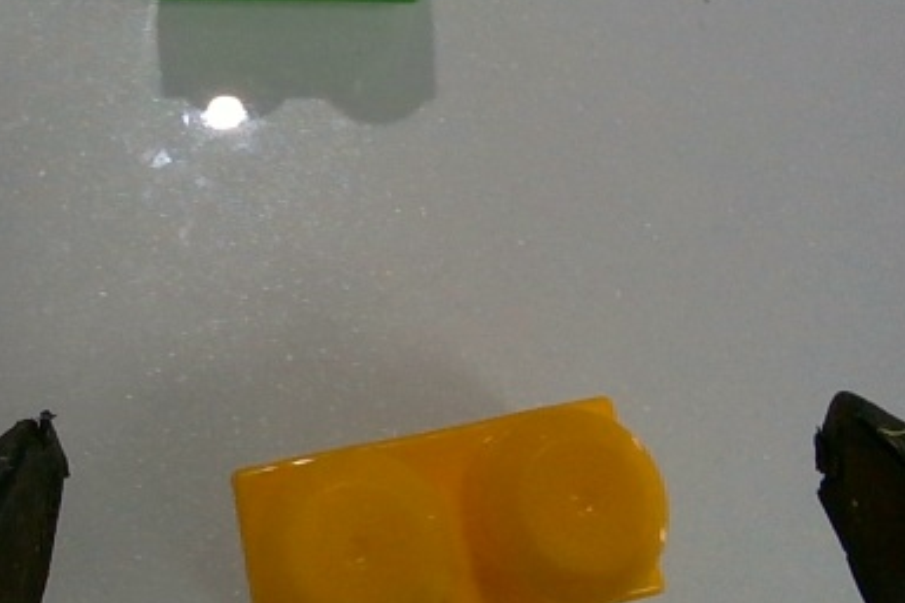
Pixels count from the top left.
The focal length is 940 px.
1. How far are the fingers' ends from the whole block? Answer in a sentence.
The distance separating the whole block from the fingertips is 0.041 metres.
